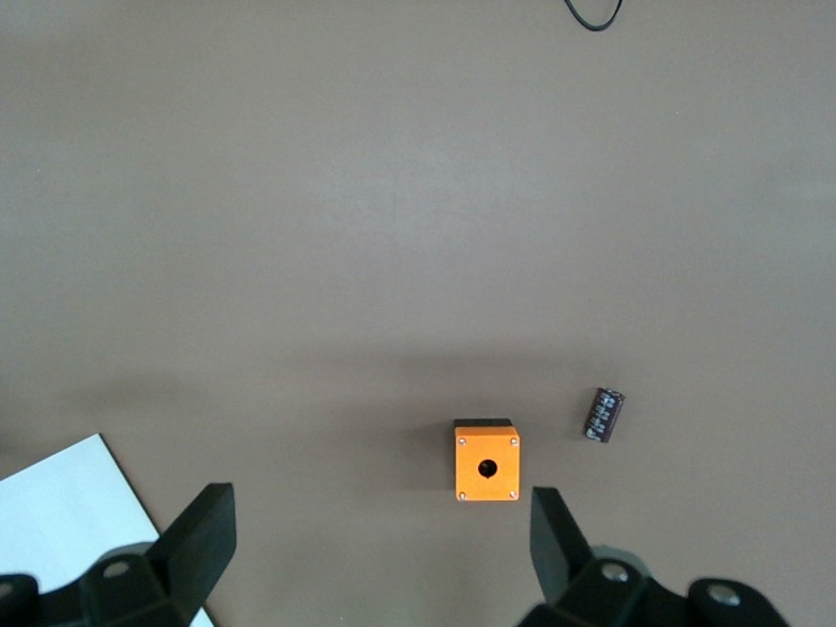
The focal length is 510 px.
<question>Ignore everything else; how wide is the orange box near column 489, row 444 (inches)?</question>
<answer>About 3 in, judging by the image.</answer>
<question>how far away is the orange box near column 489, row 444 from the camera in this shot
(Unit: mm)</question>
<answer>Somewhere near 580 mm.</answer>
